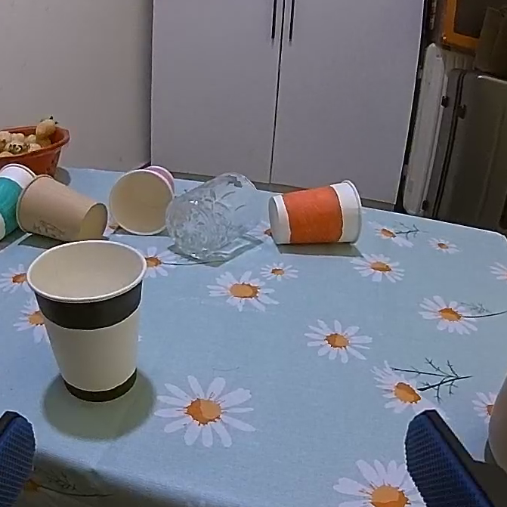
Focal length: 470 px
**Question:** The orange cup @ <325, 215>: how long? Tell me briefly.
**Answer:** Roughly 0.101 metres at its longest.

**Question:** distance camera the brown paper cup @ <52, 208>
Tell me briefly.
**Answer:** 0.471 metres.

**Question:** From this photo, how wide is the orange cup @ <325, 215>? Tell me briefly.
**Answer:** 0.060 metres

